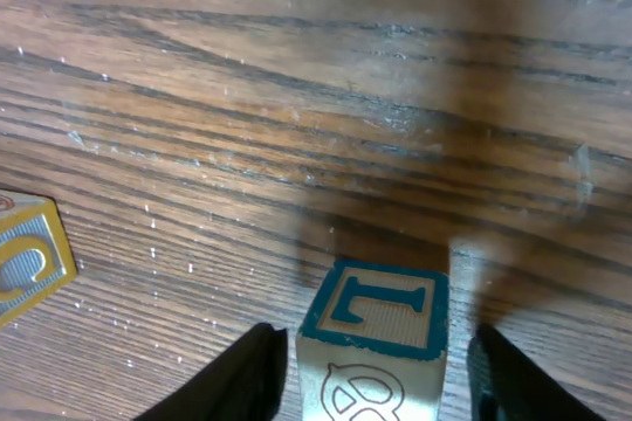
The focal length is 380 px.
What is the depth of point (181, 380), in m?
0.139
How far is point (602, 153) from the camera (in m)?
0.076
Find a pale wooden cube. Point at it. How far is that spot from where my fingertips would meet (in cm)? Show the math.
Where the fingertips would meet: pixel (360, 345), depth ≈ 9.5 cm
Pale wooden cube: pixel (371, 339), depth ≈ 7.5 cm
Ahead = object depth - fingertip depth = 7.5 - 9.5 = -2.0 cm
Right of the fingertips ≈ 0.2 cm
Down from the fingertips ≈ -0.8 cm
Distance = √(ahead² + right² + down²) = √((-2.0)² + 0.2² + (-0.8)²) = 2.2 cm
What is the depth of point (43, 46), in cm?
9.4
